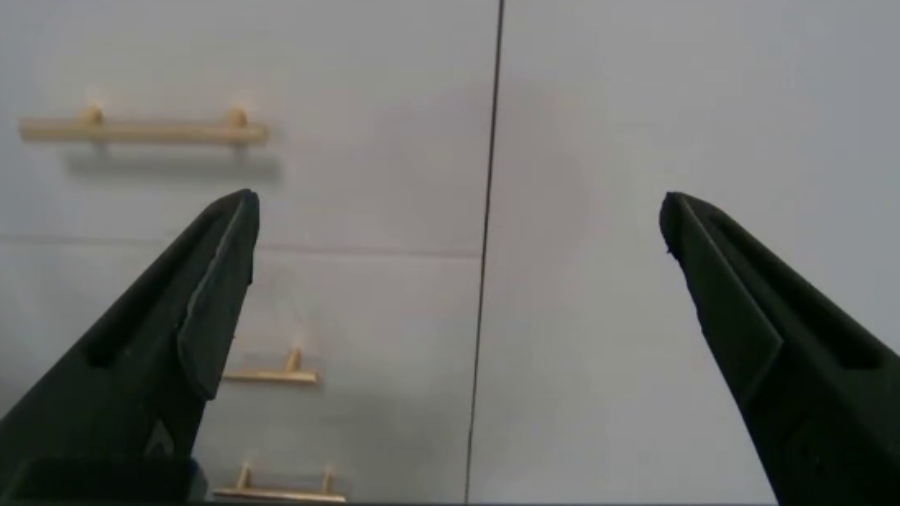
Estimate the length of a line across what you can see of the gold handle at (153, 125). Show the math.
Actual span ≈ 14.1 cm
Opposite edges: (20, 124), (265, 127)
Apparent span = √((265 − 20)² + (127 − 124)²) = 245 px
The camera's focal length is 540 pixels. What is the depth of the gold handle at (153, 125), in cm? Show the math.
Distance from the camera = focal length × actual span ÷ apparent span = 540 × 14.1 ÷ 245 = 31.1 cm
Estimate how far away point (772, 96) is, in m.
0.290
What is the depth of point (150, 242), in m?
0.385
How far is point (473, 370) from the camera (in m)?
0.463
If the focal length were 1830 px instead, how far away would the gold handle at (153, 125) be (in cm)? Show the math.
Distance from the camera = focal length × actual span ÷ apparent span = 1830 × 14.1 ÷ 245 = 105.3 cm
